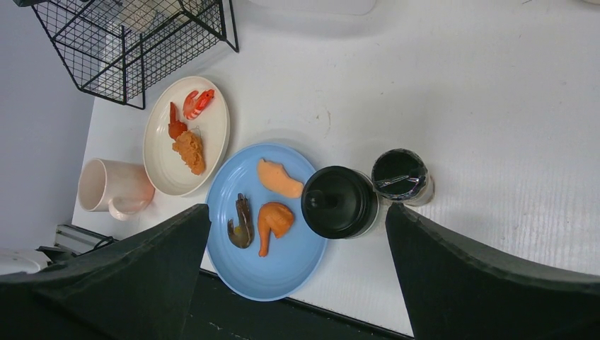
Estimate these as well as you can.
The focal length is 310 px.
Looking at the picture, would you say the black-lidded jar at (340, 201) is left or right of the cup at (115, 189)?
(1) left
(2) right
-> (2) right
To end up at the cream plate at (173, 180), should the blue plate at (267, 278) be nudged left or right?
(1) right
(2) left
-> (2) left
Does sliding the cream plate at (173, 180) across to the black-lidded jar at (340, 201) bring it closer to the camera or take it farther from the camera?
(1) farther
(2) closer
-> (2) closer
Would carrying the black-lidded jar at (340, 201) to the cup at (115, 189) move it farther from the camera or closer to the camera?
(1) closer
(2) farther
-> (2) farther
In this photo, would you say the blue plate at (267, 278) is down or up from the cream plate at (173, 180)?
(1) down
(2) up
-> (1) down
